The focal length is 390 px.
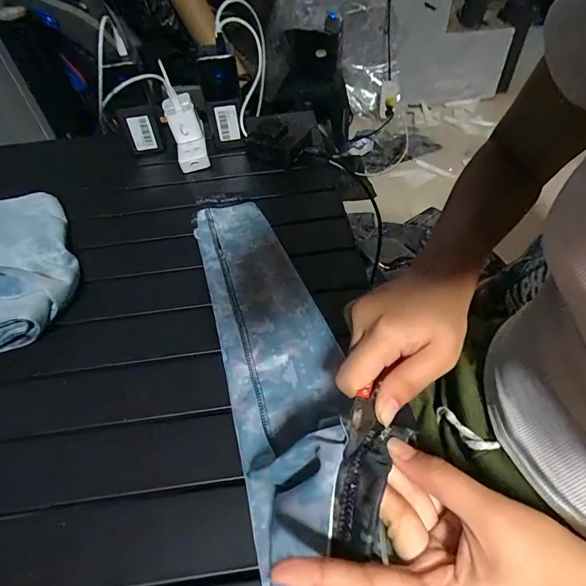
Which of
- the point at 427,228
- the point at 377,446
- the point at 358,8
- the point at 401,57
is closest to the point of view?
the point at 377,446

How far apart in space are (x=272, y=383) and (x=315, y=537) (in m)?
0.149

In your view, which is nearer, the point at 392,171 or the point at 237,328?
the point at 237,328

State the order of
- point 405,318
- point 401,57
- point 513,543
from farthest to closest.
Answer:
point 401,57 > point 405,318 > point 513,543

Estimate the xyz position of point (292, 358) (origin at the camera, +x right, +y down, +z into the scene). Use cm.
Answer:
(-0.1, 5.9, 34.7)

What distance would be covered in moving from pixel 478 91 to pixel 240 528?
1718 millimetres

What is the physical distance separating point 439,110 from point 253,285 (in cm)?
143.1

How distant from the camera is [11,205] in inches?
19.42

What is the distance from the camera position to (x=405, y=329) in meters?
0.229

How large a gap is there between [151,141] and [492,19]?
1.435 metres

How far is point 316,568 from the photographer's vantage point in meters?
0.170

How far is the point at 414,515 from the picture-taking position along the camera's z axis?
189mm

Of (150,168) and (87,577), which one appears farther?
(150,168)

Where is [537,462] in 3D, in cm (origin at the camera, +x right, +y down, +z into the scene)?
(18.4, 12.8, 29.0)

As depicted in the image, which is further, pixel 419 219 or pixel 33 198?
pixel 419 219

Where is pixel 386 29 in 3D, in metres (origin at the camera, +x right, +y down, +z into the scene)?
(0.320, -0.903, 1.318)

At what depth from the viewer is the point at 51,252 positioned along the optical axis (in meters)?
0.443

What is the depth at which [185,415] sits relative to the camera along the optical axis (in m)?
0.332

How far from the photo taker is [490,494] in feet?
0.601

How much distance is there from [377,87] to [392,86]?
0.060 m

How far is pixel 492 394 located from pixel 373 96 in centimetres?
141.5

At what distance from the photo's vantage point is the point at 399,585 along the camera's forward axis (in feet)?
0.543

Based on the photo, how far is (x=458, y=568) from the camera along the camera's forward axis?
17.1 cm
